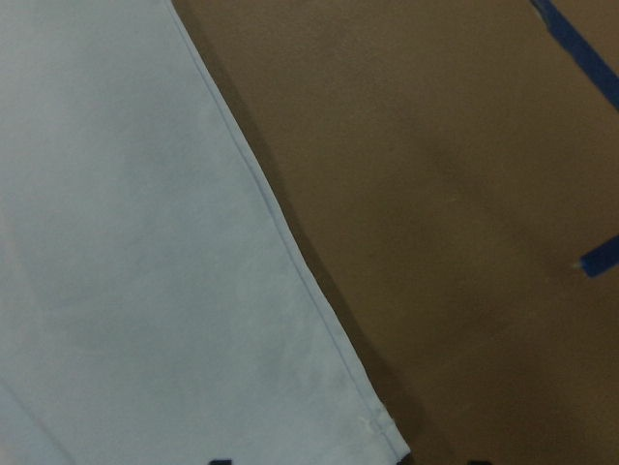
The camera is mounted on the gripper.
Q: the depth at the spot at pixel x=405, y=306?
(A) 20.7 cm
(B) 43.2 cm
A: A
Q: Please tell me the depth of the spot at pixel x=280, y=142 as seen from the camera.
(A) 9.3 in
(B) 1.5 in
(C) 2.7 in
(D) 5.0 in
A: A
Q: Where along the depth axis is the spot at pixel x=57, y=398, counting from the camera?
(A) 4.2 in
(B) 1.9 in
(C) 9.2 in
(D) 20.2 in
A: C
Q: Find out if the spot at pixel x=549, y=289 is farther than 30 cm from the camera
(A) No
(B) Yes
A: A
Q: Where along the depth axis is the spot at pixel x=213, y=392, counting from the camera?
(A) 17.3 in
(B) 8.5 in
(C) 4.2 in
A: B
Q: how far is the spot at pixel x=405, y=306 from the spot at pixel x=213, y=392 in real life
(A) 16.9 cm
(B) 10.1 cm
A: B
